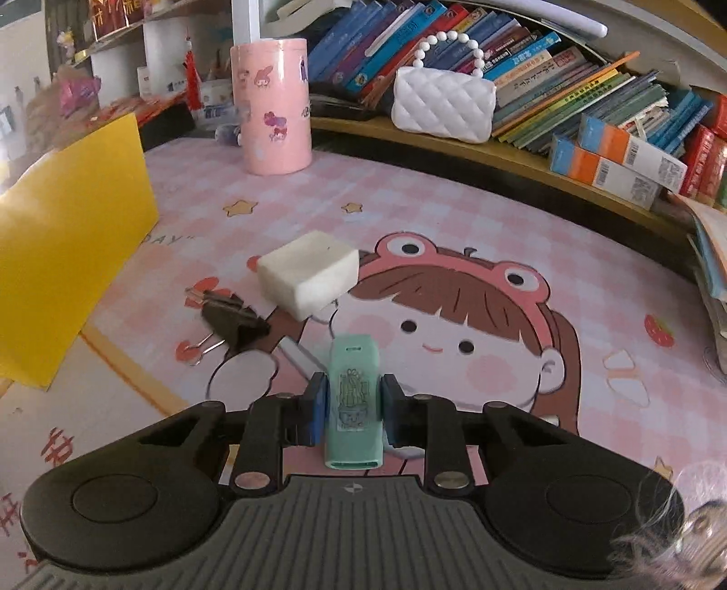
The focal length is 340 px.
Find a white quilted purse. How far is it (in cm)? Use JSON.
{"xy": [443, 103], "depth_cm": 33.9}
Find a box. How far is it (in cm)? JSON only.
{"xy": [571, 160], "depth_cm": 30.6}
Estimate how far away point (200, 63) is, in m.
0.659
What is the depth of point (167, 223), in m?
0.295
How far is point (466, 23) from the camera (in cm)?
30.5
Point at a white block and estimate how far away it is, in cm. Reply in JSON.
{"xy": [314, 269], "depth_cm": 19.6}
